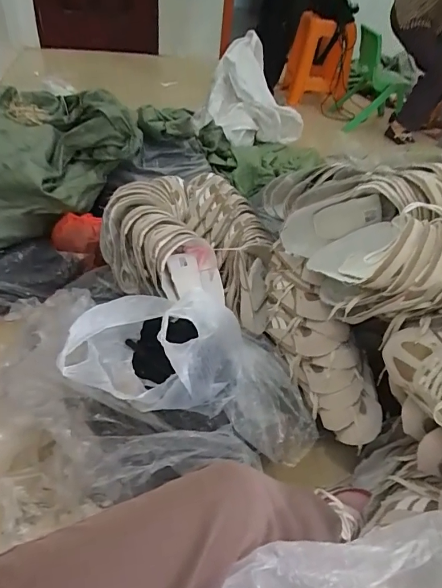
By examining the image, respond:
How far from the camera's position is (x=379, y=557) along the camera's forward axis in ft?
1.503

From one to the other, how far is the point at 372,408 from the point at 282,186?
0.557 meters

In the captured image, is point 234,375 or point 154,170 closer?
point 234,375

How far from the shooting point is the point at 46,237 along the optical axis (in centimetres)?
108.7

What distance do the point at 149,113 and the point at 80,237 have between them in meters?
0.603

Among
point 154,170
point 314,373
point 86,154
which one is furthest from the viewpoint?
point 154,170

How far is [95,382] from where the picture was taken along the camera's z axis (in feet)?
2.220

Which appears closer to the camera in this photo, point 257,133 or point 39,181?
point 39,181

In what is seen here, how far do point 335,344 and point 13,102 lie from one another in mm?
1183

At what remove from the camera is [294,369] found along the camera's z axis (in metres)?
0.862

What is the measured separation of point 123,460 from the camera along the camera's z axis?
666 millimetres

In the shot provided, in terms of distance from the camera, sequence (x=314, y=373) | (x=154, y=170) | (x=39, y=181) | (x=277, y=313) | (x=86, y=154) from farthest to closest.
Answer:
(x=154, y=170), (x=86, y=154), (x=39, y=181), (x=277, y=313), (x=314, y=373)

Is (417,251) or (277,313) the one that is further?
(277,313)

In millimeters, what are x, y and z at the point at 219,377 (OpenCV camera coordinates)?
(-3, 149, 725)

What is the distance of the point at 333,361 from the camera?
791mm

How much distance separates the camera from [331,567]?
1.394 feet

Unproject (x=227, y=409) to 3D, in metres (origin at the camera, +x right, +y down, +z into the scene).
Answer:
(0.012, 0.219, 0.778)

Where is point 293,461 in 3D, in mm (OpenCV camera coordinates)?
(131, 306, 749)

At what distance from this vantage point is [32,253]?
3.554 feet

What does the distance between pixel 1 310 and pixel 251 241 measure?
2.179ft

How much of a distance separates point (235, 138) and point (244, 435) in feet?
5.009

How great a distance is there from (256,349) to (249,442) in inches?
7.42

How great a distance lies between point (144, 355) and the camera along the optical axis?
716 mm
